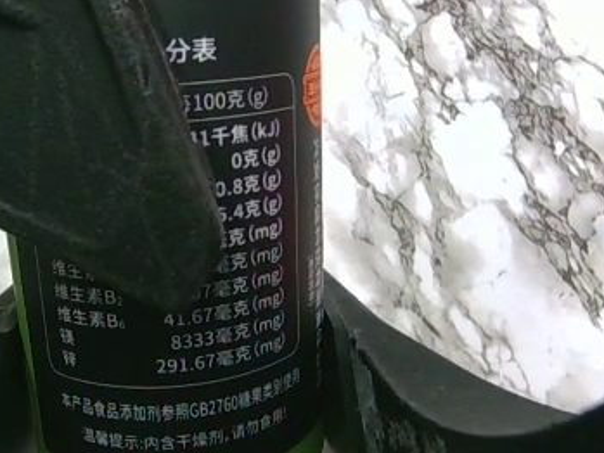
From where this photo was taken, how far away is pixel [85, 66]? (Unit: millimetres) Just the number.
70
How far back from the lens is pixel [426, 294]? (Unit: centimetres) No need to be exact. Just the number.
35
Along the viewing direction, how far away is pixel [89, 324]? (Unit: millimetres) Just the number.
93
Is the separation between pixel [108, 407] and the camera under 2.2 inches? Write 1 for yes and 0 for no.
0
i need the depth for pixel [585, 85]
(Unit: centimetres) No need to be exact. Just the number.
38
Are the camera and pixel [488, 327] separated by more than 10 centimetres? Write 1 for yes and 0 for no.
1
